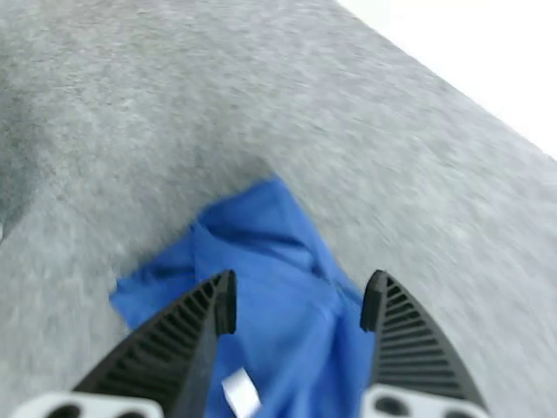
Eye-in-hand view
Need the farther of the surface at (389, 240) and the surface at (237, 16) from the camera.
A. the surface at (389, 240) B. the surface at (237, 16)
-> B. the surface at (237, 16)
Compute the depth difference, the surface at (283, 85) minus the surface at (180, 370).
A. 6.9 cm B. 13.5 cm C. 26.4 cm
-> C. 26.4 cm
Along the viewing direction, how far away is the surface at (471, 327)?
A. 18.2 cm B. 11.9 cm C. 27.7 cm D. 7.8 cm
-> C. 27.7 cm
